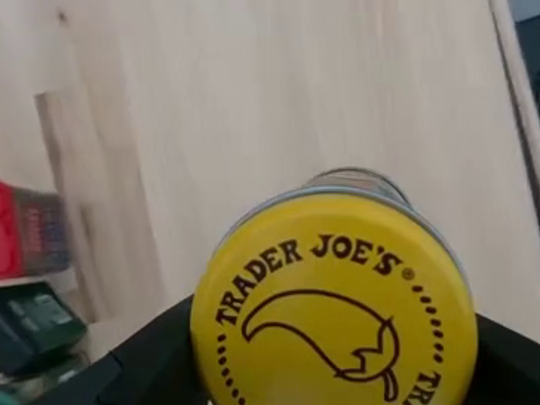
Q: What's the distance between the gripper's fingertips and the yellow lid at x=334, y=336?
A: 3 cm
